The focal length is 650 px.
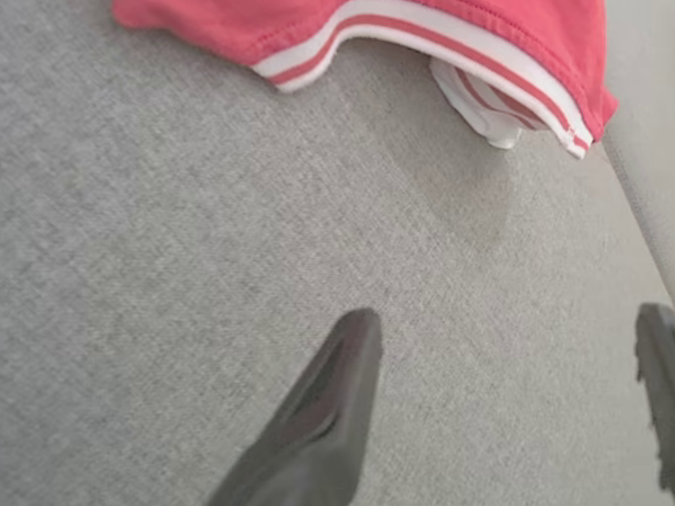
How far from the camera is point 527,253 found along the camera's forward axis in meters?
0.293

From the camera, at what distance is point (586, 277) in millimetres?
345

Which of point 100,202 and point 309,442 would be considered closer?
point 309,442

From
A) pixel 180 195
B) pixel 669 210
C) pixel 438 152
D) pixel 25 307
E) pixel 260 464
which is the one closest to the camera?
pixel 260 464

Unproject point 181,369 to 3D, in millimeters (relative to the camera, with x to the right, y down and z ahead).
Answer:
(-36, 27, 168)

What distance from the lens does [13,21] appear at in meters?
0.153

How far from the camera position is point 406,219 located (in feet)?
0.757

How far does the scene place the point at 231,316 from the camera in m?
0.177

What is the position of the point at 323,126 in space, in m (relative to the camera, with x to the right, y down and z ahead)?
(-0.004, -0.040, 0.210)

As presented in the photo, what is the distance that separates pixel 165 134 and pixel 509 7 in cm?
12.0

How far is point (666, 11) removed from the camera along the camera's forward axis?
106.0 centimetres

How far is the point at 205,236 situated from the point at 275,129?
4.1 cm

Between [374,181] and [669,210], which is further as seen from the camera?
[669,210]

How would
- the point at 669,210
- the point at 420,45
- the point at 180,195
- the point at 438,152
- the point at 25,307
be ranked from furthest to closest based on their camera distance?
the point at 669,210
the point at 438,152
the point at 420,45
the point at 180,195
the point at 25,307

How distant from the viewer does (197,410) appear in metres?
0.169

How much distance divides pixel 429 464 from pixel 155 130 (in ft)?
0.440

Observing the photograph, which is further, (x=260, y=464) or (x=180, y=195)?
(x=180, y=195)

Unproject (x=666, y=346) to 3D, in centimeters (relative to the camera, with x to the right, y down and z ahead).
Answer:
(4.5, 1.3, 8.3)

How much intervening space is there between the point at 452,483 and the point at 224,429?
93 millimetres

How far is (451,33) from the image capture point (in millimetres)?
214

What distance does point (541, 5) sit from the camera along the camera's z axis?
219 millimetres

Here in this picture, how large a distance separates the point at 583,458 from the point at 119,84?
252mm

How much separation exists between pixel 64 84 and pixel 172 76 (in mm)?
27
